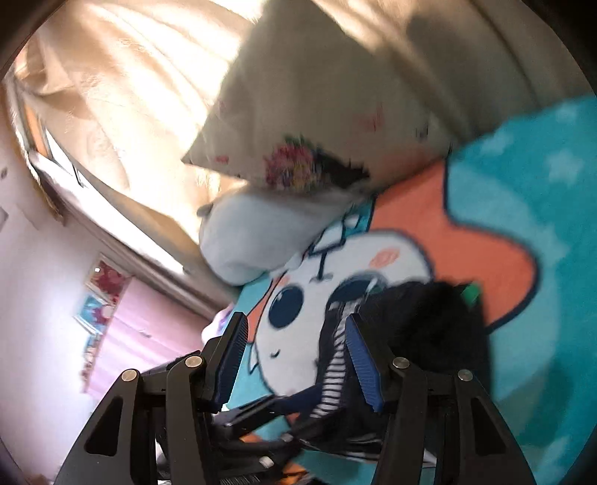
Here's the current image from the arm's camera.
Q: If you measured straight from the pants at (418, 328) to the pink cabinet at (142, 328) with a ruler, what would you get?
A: 199.4 centimeters
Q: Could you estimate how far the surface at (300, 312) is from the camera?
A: 34.8 centimeters
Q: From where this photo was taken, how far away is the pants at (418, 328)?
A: 13.7 centimeters
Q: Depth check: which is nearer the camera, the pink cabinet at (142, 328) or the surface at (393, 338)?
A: the surface at (393, 338)
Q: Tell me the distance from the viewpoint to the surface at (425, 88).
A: 19.7 centimeters
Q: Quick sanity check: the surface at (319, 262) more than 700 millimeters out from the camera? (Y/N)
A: N
